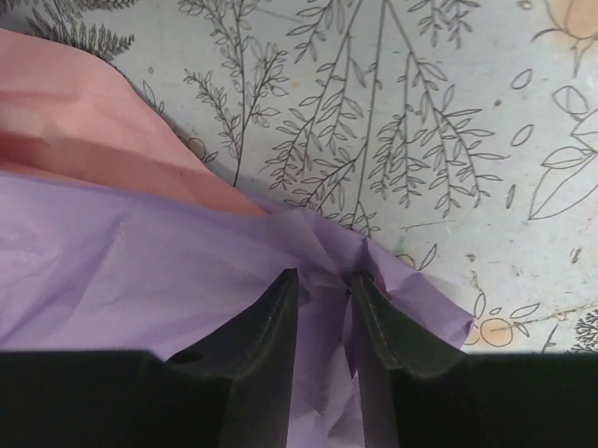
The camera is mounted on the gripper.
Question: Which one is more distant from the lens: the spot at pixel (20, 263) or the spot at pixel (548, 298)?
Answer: The spot at pixel (20, 263).

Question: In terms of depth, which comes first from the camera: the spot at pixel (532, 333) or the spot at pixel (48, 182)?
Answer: The spot at pixel (532, 333).

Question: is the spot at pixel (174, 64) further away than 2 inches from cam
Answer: Yes.

